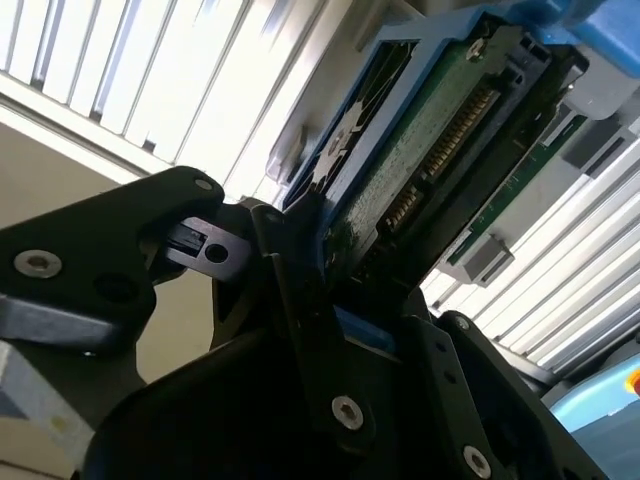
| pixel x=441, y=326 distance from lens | 117 millimeters. |
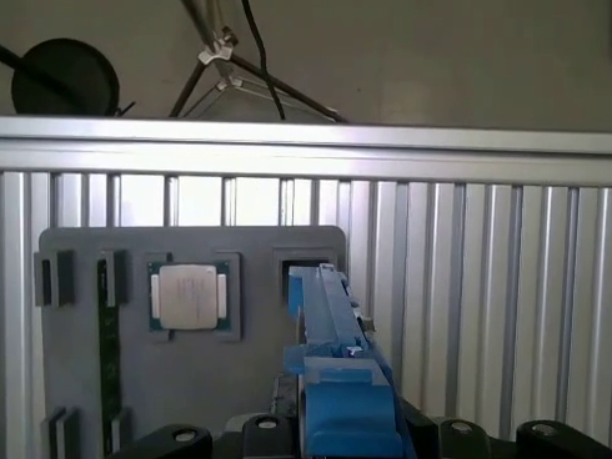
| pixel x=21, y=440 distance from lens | 334 millimeters. |
